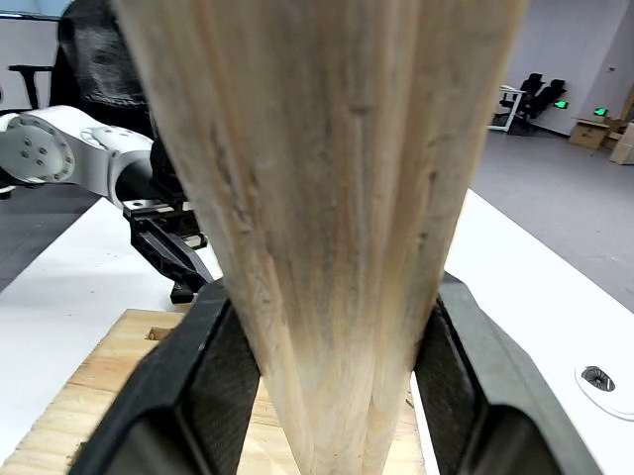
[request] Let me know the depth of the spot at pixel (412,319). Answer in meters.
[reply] 0.066 m
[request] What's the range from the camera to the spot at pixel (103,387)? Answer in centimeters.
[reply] 22.7 cm
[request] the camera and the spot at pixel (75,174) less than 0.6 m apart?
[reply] Yes
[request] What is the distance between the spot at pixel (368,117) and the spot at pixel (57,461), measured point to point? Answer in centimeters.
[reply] 27.1 cm
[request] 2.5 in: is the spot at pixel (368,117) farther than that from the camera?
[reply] No
